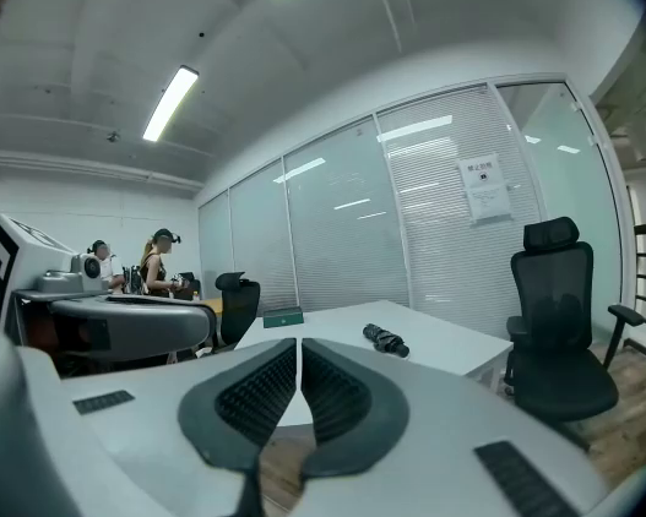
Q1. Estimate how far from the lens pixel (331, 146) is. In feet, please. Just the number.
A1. 5.1

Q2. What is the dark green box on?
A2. The dark green box is on the white table.

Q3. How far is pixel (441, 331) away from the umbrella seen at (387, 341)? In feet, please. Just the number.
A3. 1.0

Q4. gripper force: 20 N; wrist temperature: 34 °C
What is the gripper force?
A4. The gripper force is 20 N.

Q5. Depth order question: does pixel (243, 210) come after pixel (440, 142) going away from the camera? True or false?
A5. True.

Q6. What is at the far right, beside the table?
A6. It is a black office chair with a headrest.

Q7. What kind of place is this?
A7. It is an indoor office-like room with white walls and glass partitions.

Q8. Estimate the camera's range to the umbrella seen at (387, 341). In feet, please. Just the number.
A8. 2.0

